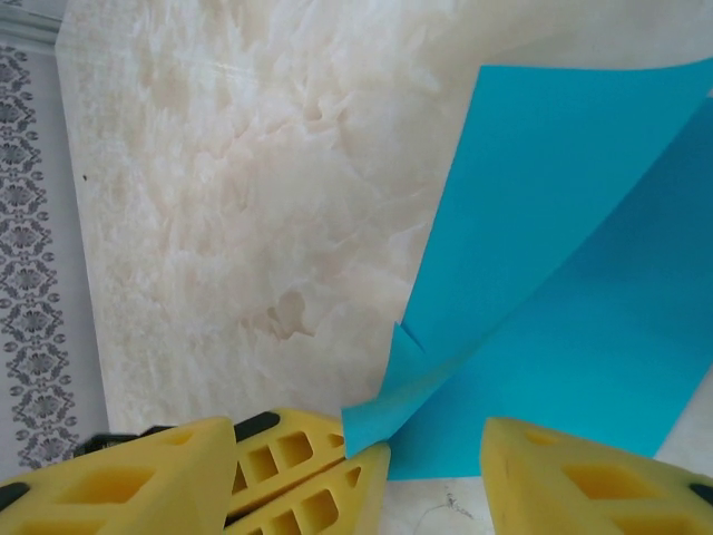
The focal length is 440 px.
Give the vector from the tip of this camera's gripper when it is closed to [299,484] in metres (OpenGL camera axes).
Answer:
(-0.019, -0.032, -0.046)

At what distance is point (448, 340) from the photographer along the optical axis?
0.17 metres

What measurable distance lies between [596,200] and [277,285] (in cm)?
17.5

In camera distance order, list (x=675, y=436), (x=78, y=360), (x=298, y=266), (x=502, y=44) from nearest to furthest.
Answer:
(x=675, y=436) < (x=502, y=44) < (x=298, y=266) < (x=78, y=360)

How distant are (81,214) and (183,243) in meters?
0.35

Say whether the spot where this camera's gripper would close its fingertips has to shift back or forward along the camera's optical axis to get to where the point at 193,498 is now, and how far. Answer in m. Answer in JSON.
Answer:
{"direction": "back", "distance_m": 0.022}

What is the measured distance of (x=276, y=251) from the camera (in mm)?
252

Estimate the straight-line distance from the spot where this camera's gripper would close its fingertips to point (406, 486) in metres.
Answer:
0.12

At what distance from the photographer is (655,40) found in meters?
0.11

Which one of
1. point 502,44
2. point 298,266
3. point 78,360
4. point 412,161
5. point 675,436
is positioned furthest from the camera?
point 78,360

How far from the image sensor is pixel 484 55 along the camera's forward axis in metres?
0.15

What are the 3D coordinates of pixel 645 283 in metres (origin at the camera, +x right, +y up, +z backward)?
(0.078, -0.003, -0.117)

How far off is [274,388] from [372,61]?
19.0 cm

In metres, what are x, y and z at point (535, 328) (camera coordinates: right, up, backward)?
(0.058, -0.018, -0.141)

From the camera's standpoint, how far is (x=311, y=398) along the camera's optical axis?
241mm

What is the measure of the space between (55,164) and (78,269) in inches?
6.08

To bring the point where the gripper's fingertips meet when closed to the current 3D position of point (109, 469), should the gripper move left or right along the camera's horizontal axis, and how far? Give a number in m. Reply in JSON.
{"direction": "left", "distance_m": 0.040}

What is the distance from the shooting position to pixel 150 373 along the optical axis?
44.7 cm

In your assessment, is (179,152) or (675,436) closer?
(675,436)

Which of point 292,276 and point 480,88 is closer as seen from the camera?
point 480,88

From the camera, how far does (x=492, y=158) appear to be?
147 millimetres

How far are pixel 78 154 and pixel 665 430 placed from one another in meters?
0.69

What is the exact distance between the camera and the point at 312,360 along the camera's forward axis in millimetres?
236

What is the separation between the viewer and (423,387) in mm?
172

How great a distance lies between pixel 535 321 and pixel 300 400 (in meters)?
0.15

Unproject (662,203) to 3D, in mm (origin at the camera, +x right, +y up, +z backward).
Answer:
(79, 18, -113)

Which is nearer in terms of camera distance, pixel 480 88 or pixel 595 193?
pixel 595 193
